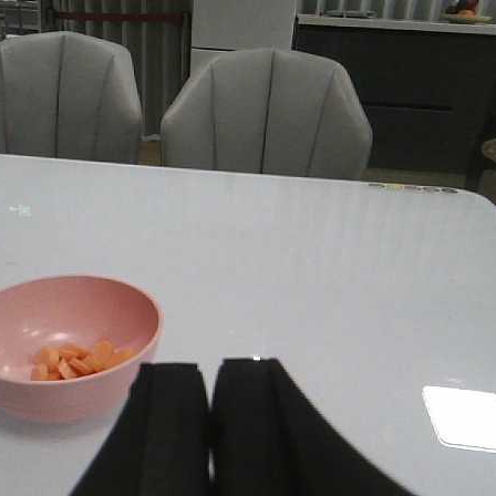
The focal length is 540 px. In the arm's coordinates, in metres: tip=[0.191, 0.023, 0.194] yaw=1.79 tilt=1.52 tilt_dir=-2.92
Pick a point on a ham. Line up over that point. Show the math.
Ham: pixel (76, 359)
Spot straight below the gripper: (211, 402)
Offset right in the picture ≈ -0.093 m
Offset up in the picture ≈ 0.239 m
Picture right, in the arm's axes = (cos(yaw), sin(yaw)) = (cos(1.79), sin(1.79)) = (-0.217, 0.976)
Picture up, in the arm's axes = (-sin(yaw), cos(yaw)) = (-0.976, -0.217)
Move = offset right × picture right + offset up × picture up = -0.093 × (-0.217, 0.976) + 0.239 × (-0.976, -0.217) = (-0.213, -0.143) m
New position = tip + move = (0.191, 0.023) + (-0.213, -0.143) = (-0.022, -0.120) m
Distance to move = √((-0.213)² + (-0.143)²) = 0.257 m
Lined up before the move (within 0.02 m)? 0.257 ≥ 0.02, so no
